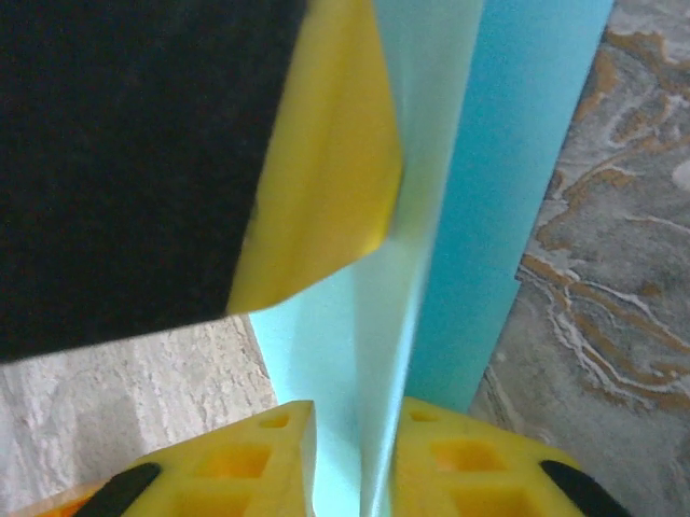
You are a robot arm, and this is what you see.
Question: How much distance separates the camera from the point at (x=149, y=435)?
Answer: 13.9 cm

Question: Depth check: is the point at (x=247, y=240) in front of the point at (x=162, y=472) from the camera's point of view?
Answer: Yes

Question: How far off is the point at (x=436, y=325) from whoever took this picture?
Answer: 9.1 cm

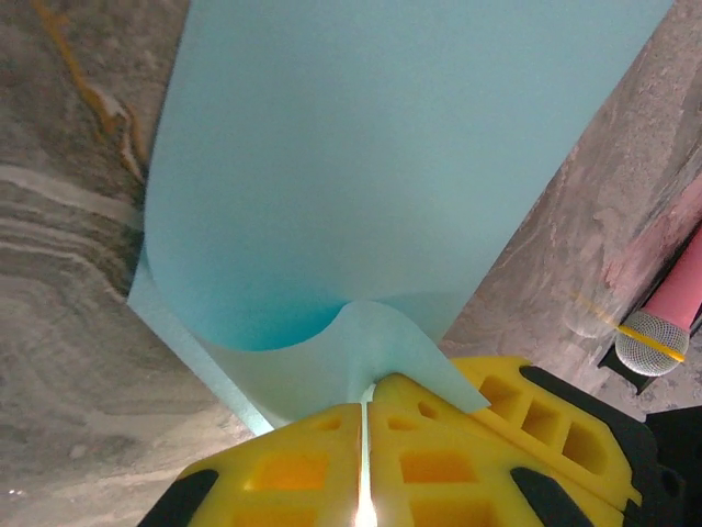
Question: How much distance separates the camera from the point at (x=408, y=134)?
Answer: 7.8 cm

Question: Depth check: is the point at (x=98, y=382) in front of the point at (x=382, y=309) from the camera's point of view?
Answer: Yes

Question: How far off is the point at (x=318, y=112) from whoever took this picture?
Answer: 6.4 cm

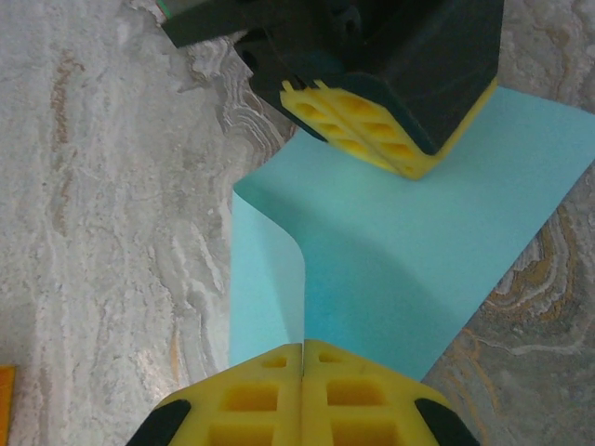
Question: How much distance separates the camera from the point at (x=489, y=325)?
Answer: 11.7 cm

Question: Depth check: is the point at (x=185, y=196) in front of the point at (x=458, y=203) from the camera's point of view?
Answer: No

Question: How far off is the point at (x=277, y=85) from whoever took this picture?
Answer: 10.8 cm

